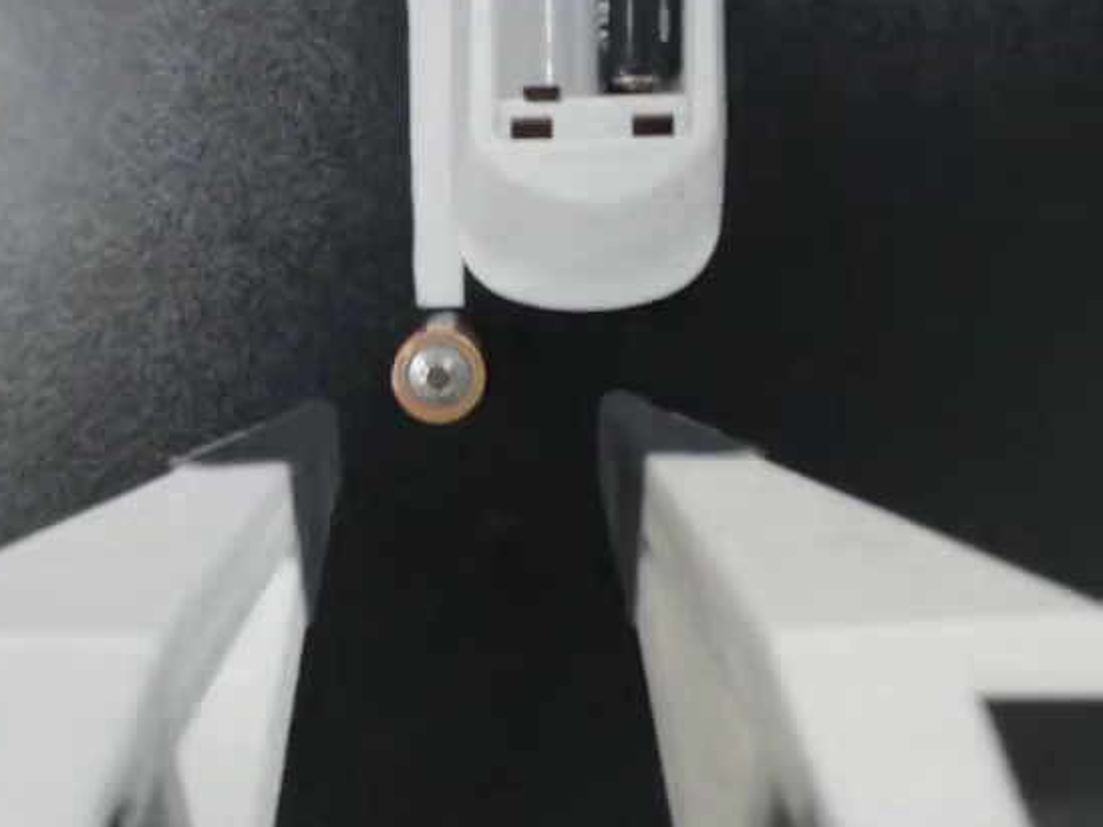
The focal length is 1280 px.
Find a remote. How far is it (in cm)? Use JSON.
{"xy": [580, 206], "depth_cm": 21.5}
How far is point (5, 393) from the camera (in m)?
0.24
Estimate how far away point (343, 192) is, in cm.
23.7
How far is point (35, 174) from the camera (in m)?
0.24
